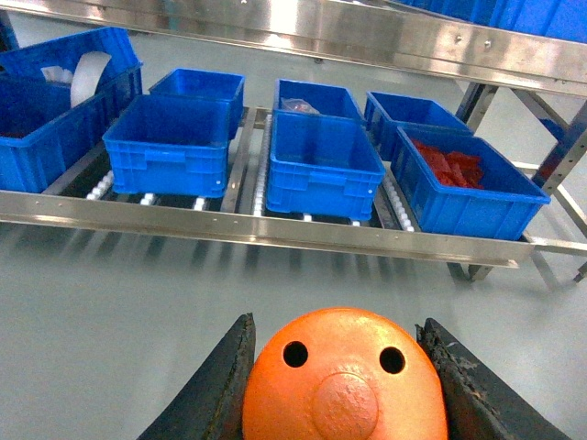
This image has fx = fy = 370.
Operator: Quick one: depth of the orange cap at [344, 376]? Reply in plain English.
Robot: Estimated at 0.07 m.
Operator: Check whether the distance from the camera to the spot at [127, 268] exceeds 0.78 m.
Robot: yes
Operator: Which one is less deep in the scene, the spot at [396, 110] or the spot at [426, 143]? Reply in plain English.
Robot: The spot at [426, 143] is closest.
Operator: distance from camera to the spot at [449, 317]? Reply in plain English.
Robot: It's about 1.34 m away.
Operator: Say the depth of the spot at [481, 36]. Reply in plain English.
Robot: About 0.72 m from the camera.
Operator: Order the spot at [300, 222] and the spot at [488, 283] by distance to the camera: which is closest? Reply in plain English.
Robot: That would be the spot at [300, 222].
